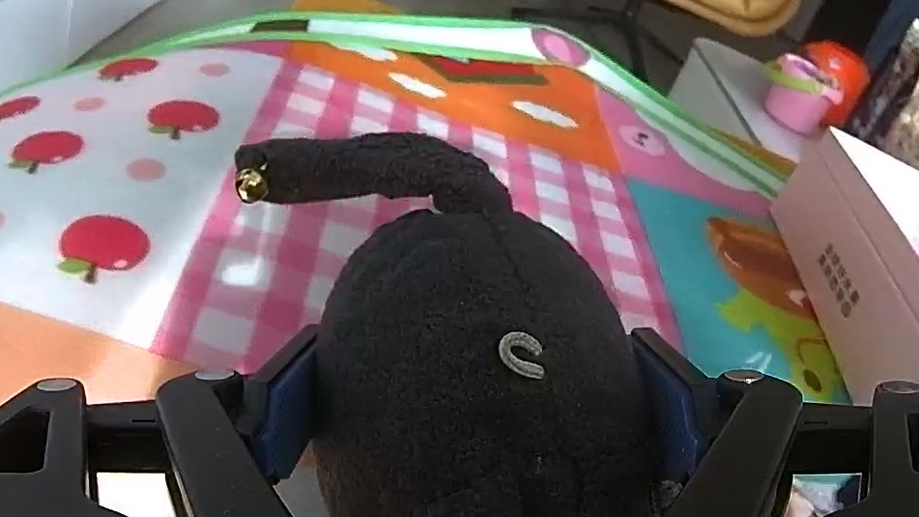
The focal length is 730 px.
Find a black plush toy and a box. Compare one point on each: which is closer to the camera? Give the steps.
Black plush toy: at (481, 394), depth ≈ 9.9 cm
Box: at (851, 206), depth ≈ 34.4 cm
Comparison: 9.9 < 34.4
Closer to the camera: black plush toy
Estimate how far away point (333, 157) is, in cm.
13.8
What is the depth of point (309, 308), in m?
0.223
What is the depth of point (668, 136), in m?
0.462
